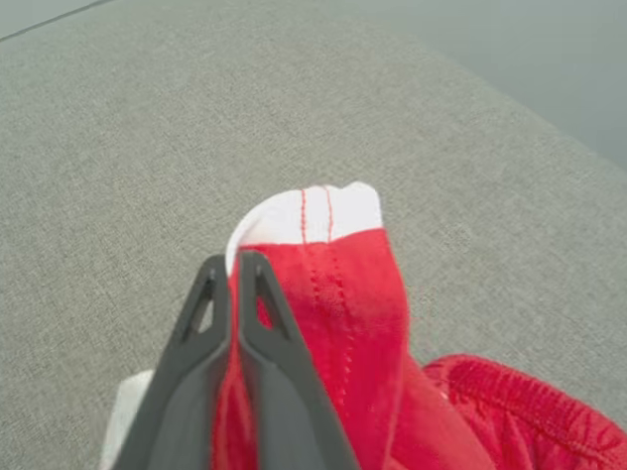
<question>Need depth of point <624, 328> from the camera. A rough figure will do.</question>
<answer>around 255 mm</answer>
<question>Need depth of point <298, 118> from the camera. A rough figure will do.</question>
<answer>around 311 mm</answer>
<question>Need depth of point <599, 467> from the camera. A rough figure will do.</question>
<answer>around 191 mm</answer>
<question>Need depth of point <270, 46> from the camera. A rough figure will do.</question>
<answer>around 358 mm</answer>
<question>Need depth of point <623, 241> from the camera. A rough figure will do.</question>
<answer>around 293 mm</answer>
